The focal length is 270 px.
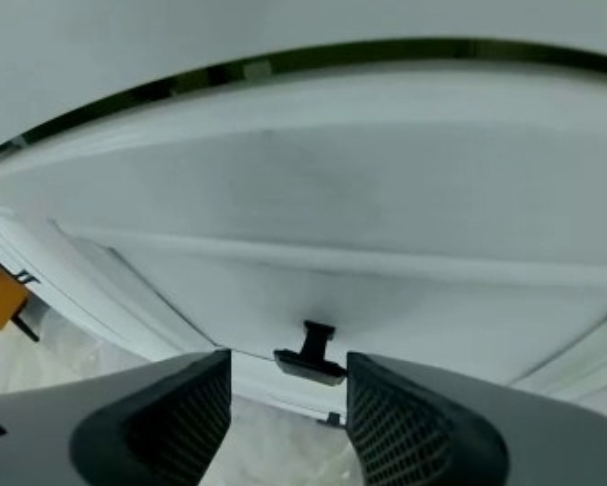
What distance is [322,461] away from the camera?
48.2 cm

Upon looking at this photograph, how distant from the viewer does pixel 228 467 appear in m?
0.494

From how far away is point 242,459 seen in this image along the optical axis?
50.2 cm

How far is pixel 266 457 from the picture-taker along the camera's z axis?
19.67 inches

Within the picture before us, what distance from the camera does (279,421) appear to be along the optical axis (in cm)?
54.6

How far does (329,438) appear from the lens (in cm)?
51.1

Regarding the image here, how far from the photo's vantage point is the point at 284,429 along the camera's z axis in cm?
53.5

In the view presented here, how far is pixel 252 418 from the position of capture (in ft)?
1.830
